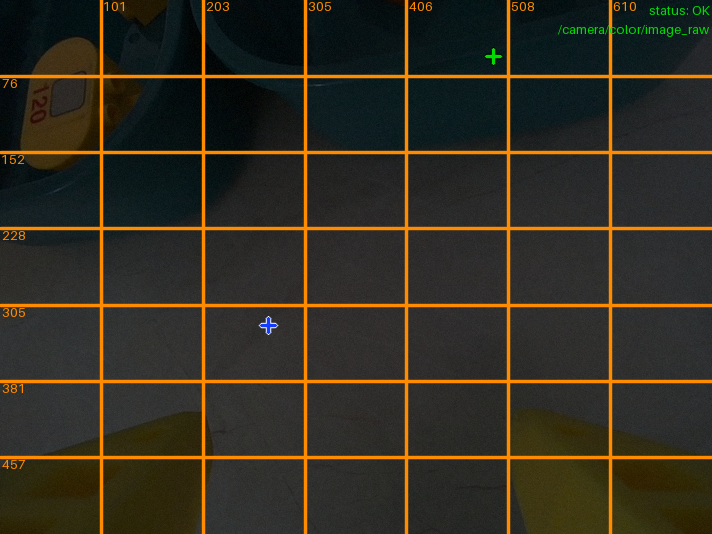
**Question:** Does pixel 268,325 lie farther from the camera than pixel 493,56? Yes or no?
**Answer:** Yes

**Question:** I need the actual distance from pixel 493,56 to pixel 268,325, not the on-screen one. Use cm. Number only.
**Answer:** 12.0

